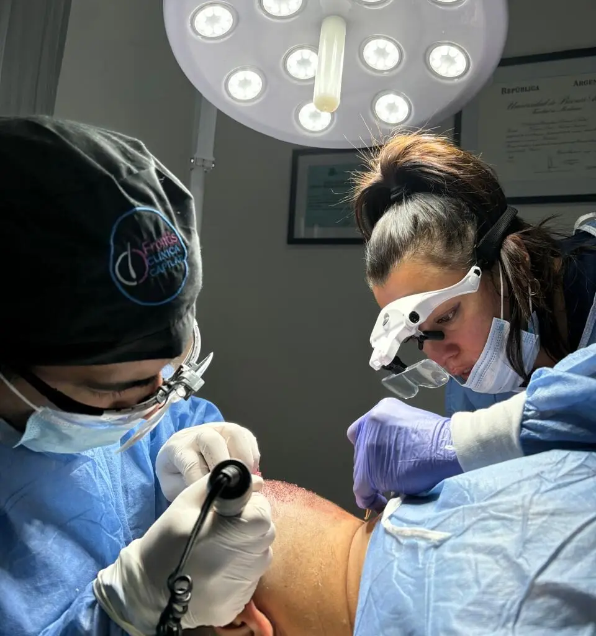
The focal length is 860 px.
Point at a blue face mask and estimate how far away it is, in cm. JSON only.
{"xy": [496, 354], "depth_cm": 92.1}
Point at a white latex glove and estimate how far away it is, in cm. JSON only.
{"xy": [202, 454], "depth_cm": 83.2}
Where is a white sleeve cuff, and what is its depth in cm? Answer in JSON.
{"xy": [488, 433], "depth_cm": 70.8}
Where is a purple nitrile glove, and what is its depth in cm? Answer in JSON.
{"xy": [400, 452], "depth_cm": 74.8}
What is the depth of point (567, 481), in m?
0.66
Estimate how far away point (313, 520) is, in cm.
80.4
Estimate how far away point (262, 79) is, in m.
0.86
